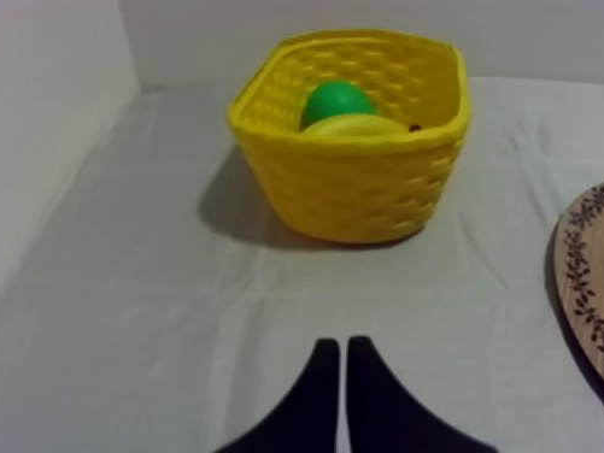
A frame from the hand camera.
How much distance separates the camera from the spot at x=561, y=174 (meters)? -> Roughly 0.421m.
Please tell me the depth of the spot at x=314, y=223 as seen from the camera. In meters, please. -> 0.365m or so.
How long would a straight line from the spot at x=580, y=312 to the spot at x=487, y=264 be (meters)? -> The distance is about 0.087m.
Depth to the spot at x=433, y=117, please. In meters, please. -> It's roughly 0.452m from the lens.
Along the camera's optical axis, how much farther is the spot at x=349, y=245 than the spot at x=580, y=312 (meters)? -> Looks like 0.098m.
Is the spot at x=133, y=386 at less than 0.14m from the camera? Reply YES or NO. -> NO
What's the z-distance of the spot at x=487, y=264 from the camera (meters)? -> 0.346m.
